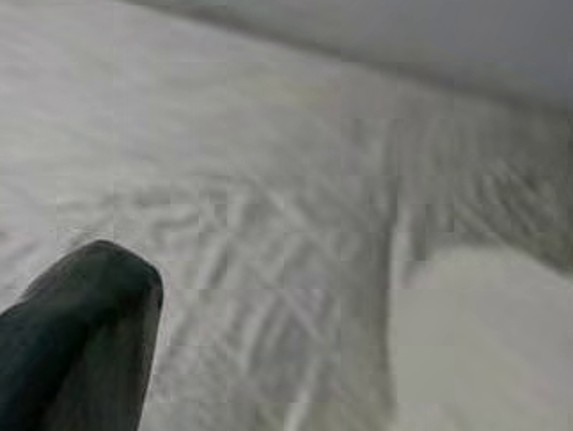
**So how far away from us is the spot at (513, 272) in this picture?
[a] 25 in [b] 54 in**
a

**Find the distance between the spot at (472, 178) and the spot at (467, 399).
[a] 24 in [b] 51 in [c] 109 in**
a

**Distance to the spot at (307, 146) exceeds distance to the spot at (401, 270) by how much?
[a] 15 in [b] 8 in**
b

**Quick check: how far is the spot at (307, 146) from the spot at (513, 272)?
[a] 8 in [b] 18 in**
b

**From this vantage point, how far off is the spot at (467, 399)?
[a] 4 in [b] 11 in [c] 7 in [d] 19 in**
d

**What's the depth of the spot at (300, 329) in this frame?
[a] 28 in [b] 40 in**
a

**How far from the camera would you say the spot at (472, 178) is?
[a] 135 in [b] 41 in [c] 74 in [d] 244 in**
b

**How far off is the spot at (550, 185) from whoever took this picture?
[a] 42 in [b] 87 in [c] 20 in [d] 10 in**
a

